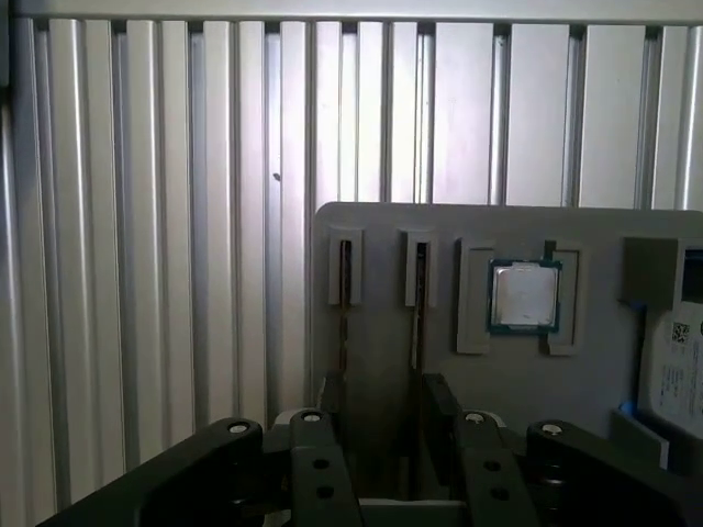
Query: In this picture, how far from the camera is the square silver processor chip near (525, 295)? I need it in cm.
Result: Approx. 21.4cm
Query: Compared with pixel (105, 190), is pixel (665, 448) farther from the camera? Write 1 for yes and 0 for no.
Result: 0
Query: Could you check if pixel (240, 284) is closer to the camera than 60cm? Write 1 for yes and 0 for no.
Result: 1
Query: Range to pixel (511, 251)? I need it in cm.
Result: Approx. 22.0cm
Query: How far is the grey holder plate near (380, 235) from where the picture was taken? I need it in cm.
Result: Approx. 22.2cm
